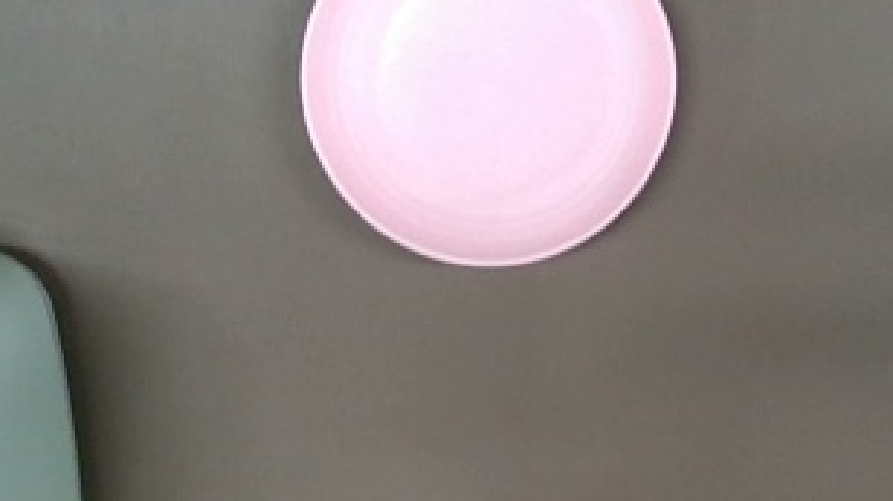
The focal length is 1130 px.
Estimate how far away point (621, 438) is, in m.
0.662
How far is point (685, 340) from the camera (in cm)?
65.2
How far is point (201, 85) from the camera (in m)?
0.624
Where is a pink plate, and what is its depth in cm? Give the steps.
Position in the image: (491, 44)
Edge pixels: (302, 78), (674, 78)
Size in pixels = 674 - 302 = 372 px
Real size ≈ 19.8 cm
Depth = focal length * real size / size in pixels = 1130 * 19.8 / 372 = 60.1 cm
